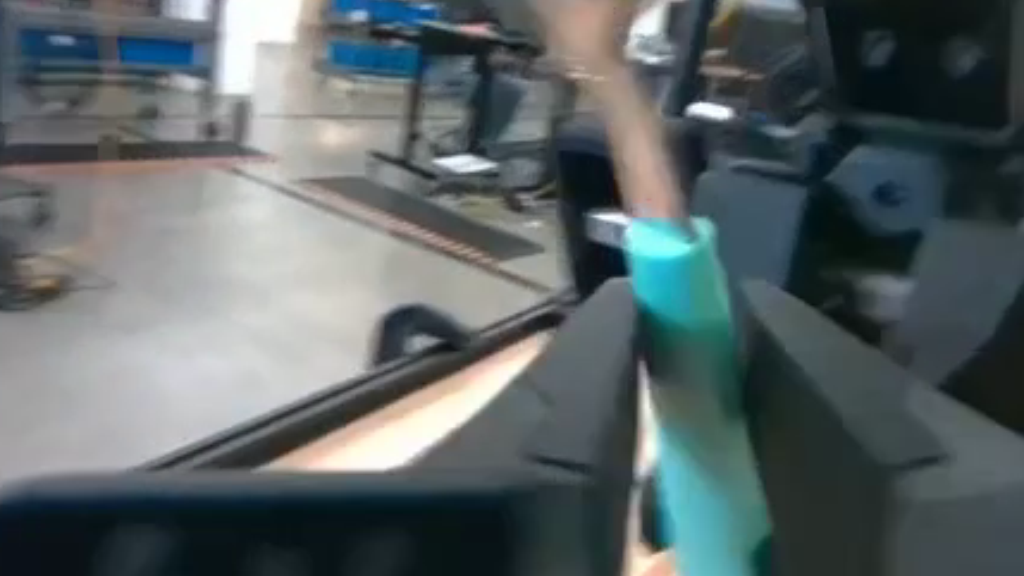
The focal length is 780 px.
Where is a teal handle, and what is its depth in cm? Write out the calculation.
Location: (705, 460)
Edge pixels: (656, 417), (738, 402)
Apparent size = sqrt((738 - 656)**2 + (417 - 402)**2) = 83 px
True size ~ 1.1 cm
Distance from the camera = focal length * true size / apparent size = 780 * 1.1 / 83 = 10.3 cm
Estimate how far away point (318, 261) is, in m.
3.205
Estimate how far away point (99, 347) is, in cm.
218.2
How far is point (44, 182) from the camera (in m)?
3.291
